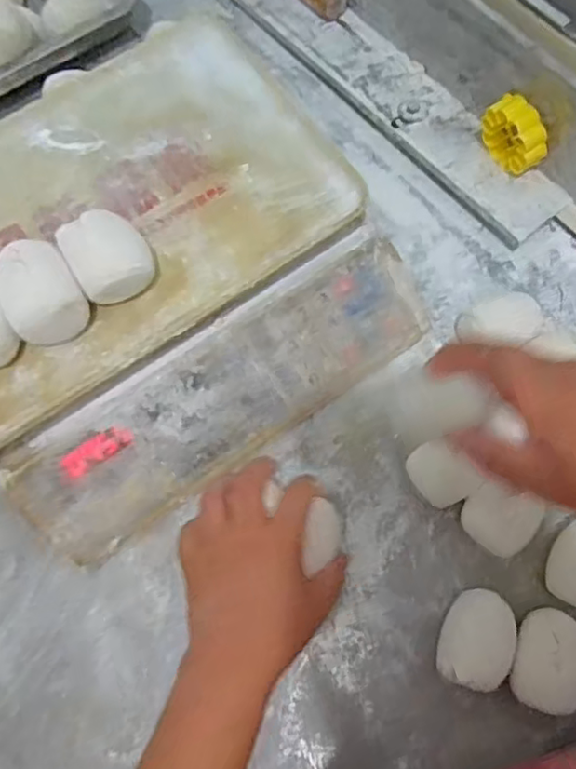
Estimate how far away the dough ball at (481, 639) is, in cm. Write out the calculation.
Edges: (478, 587), (478, 691)
Actual size across the view ~ 7.3 cm
Size in the image = 691 - 587 = 104 px
Focal length ~ 610 px
Depth = focal length * actual size / size in the image = 610 * 7.3 / 104 = 42.8 cm
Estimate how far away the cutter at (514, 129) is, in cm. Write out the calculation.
Edges: (493, 103), (537, 166)
Actual size across the view ~ 6.7 cm
Size in the image = sqrt((537 - 493)**2 + (166 - 103)**2) = 77 px
Depth = focal length * actual size / size in the image = 610 * 6.7 / 77 = 53.1 cm
